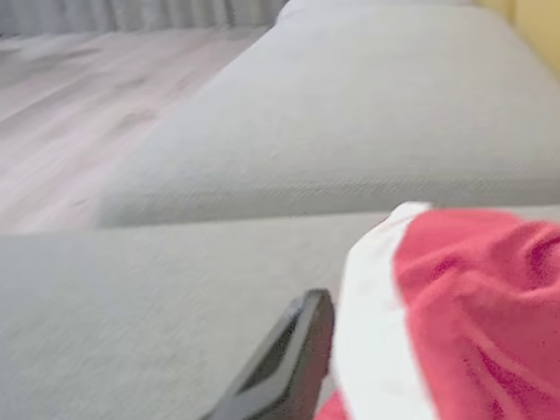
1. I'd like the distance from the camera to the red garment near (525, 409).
Approx. 18.1 cm
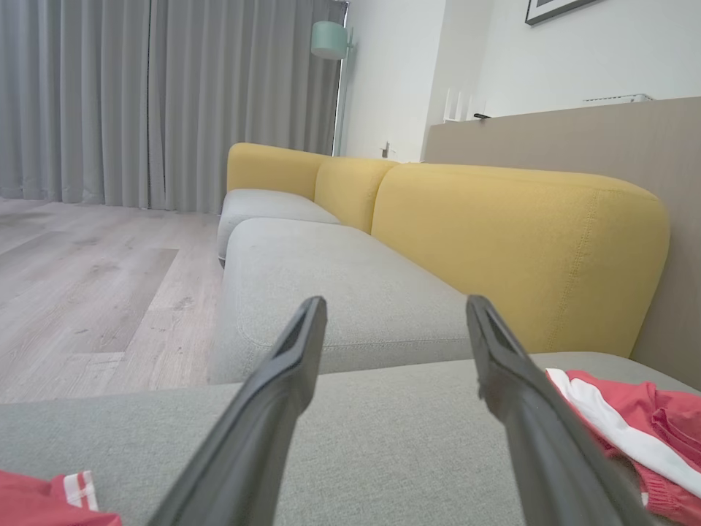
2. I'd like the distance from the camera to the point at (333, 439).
Approx. 30.1 cm
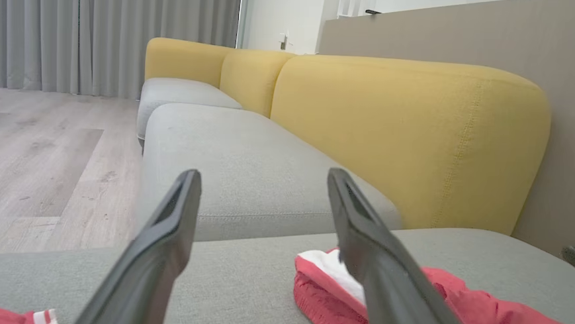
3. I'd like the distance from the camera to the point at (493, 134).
Approx. 71.6 cm
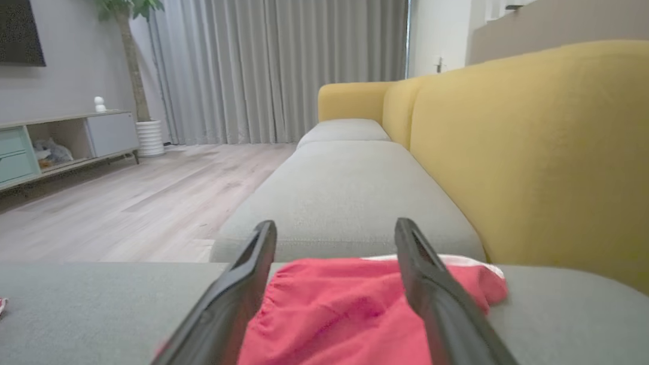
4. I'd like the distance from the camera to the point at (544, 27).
Approx. 93.7 cm
